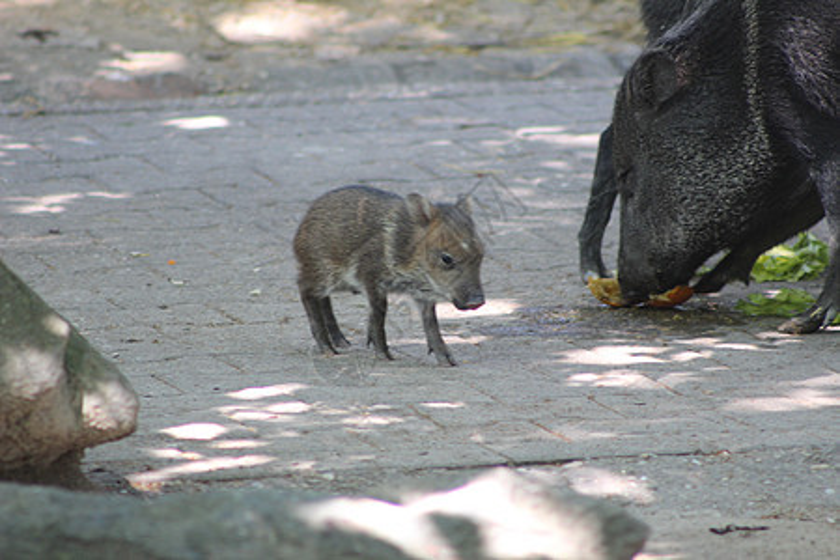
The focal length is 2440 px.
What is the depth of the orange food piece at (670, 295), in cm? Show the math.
Edges: (649, 306), (692, 288)
True size ≈ 24.3 cm
Apparent size = √((692 − 649)² + (306 − 288)²) = 47 px
Depth = focal length × true size ÷ apparent size = 2440 × 24.3 ÷ 47 = 1261.5 cm
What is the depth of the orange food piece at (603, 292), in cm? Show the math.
Edges: (587, 288), (620, 288)
True size ≈ 16.9 cm
Apparent size = 620 − 587 = 33 px
Depth = focal length × true size ÷ apparent size = 2440 × 16.9 ÷ 33 = 1249.6 cm
